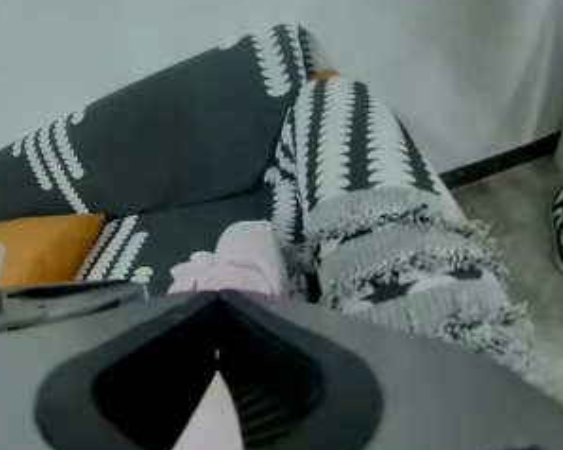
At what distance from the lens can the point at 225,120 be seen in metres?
0.521

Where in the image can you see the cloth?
[235, 267]

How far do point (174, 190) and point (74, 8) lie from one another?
46.2cm

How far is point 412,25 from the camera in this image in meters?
0.495

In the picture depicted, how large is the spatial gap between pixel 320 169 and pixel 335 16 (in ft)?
1.165

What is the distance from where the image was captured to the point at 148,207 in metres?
0.659

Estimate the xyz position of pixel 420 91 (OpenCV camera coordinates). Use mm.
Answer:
(349, -299, 625)

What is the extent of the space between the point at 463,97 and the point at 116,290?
2.751ft

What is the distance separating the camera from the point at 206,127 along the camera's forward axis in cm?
53.1

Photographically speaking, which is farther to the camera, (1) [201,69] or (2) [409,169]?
(1) [201,69]

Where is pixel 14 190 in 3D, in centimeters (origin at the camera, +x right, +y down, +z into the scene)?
(-76.9, -5.2, 61.4)

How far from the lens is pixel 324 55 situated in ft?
1.732

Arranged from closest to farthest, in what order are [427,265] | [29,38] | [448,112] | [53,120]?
1. [427,265]
2. [29,38]
3. [53,120]
4. [448,112]

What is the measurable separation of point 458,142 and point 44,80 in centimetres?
112.5

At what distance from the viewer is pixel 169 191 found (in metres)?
0.630

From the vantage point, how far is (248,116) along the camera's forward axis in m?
0.516

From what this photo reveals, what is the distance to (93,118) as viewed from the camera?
51.3 cm

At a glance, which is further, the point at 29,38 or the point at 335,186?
the point at 29,38
